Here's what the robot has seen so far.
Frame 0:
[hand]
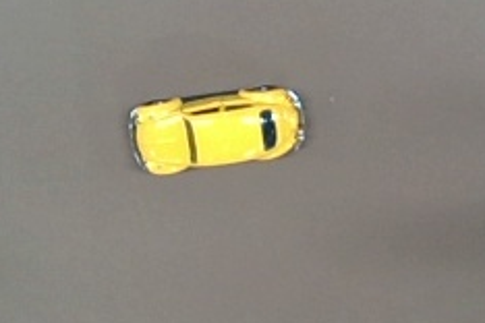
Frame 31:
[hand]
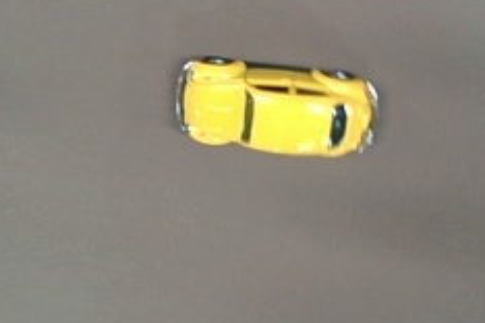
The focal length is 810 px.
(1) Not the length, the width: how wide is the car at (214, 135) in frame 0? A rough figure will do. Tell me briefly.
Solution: 44 mm or so.
